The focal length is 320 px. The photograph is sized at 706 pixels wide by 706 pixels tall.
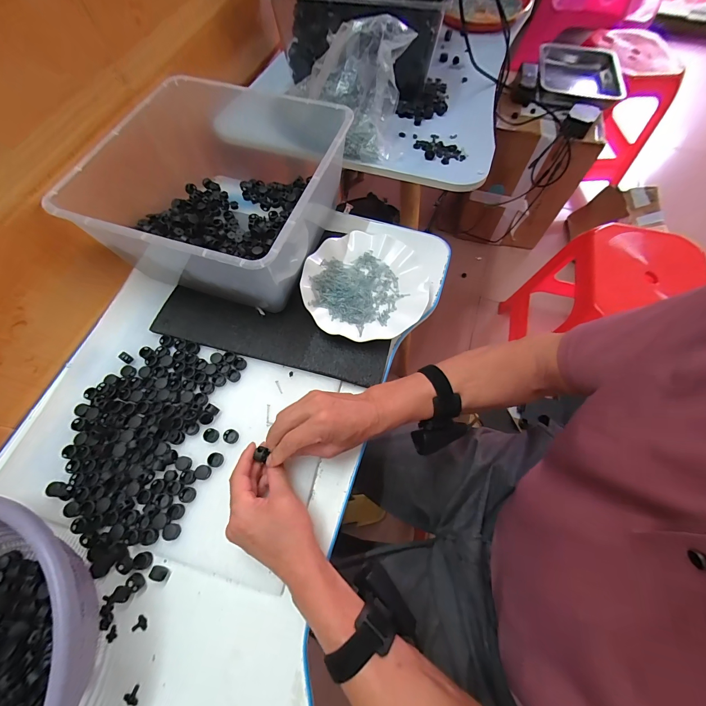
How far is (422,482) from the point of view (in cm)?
51.6

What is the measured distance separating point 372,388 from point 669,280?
779 mm

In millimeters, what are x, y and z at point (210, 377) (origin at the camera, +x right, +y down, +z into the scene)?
(-195, 33, 443)

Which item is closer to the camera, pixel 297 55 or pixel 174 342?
pixel 174 342

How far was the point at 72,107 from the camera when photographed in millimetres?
440

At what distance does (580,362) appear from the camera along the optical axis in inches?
13.54

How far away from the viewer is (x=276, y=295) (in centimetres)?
43.9

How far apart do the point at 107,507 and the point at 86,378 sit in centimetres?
17.5

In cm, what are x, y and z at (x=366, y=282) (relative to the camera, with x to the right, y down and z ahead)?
(2.0, -10.7, 49.0)

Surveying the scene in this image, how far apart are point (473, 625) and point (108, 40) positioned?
87.4 cm

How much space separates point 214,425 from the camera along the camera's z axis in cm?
41.9

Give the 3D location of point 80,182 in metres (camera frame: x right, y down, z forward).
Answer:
(-0.413, -0.258, 0.490)

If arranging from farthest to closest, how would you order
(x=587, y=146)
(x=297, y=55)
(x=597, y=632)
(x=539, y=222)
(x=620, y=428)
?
(x=539, y=222) → (x=587, y=146) → (x=297, y=55) → (x=620, y=428) → (x=597, y=632)

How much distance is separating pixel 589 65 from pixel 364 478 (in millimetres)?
1450

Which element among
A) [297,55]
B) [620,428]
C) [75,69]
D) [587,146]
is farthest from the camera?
[587,146]

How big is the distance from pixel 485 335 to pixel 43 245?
1.297 meters

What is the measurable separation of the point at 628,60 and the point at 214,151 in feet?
4.432

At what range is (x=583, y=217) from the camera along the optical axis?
1384 mm

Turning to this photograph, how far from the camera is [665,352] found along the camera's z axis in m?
0.262

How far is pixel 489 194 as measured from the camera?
111.0cm

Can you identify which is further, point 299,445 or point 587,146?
point 587,146

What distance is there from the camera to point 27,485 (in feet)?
1.248
